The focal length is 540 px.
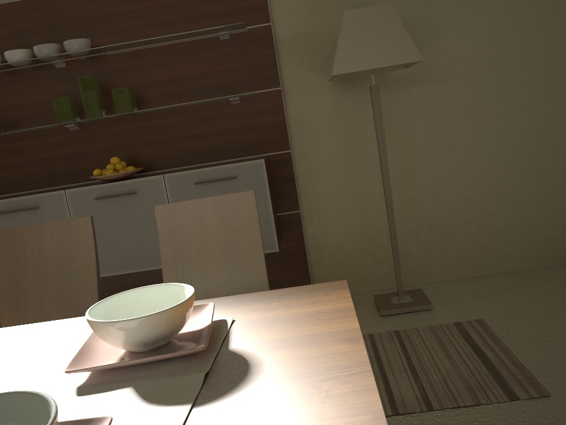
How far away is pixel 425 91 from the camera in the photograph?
348 centimetres

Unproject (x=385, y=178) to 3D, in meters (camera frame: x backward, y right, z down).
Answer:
(-3.25, 0.62, -0.20)

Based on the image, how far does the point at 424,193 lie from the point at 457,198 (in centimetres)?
22

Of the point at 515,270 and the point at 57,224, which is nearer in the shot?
the point at 57,224

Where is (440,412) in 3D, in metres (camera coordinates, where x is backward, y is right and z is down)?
(-2.18, 0.63, 0.80)

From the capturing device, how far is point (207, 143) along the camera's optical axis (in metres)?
3.54

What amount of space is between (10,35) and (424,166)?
281 cm

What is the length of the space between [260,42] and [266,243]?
1.28 m

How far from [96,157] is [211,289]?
210 centimetres

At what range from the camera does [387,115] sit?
3.51 m

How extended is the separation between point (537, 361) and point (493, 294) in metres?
0.91

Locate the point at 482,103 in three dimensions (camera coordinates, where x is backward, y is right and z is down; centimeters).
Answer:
(-348, 128, -70)

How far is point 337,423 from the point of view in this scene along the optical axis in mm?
793

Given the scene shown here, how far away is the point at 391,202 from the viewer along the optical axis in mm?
3278

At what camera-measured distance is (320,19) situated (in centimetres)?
343

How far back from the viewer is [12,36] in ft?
11.4

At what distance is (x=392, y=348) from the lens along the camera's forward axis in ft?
9.21

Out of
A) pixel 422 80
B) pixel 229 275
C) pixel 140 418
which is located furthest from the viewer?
pixel 422 80

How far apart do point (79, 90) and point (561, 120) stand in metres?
3.13

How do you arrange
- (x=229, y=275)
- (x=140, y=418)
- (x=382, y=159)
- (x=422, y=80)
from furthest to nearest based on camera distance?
(x=422, y=80), (x=382, y=159), (x=229, y=275), (x=140, y=418)

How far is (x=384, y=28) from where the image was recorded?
9.71 ft

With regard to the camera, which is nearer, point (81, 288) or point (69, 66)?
point (81, 288)

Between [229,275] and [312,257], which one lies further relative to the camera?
[312,257]
